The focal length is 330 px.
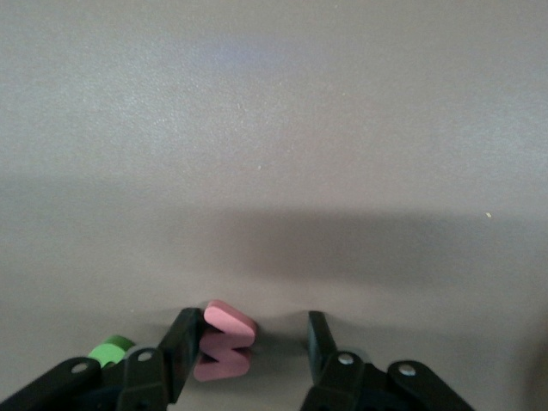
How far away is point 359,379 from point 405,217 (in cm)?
7.3

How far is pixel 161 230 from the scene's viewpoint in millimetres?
150

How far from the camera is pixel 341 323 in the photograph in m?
0.15

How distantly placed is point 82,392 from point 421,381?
4.05 inches

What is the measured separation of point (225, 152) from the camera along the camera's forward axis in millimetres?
147

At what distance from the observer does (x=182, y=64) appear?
14.3 centimetres

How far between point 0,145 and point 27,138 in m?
0.01

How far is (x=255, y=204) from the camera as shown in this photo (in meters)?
0.15

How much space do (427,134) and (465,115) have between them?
18 millimetres

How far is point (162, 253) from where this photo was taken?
0.15 m

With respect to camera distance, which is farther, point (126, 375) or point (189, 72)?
point (189, 72)

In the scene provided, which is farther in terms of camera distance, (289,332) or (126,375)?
(289,332)

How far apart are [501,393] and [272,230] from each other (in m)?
0.13

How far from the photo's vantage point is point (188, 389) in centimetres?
15.8

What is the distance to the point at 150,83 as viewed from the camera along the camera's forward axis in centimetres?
14.4

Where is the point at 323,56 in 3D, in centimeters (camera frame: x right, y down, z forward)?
(2.1, -6.4, 14.2)

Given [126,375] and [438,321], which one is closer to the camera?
[126,375]

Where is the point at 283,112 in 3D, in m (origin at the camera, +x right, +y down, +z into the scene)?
(0.004, -0.040, 0.144)

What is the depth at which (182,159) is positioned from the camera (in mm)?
147

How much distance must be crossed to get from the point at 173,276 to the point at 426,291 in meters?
0.12

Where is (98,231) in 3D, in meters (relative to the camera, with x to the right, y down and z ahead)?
(-0.080, 0.012, 0.151)
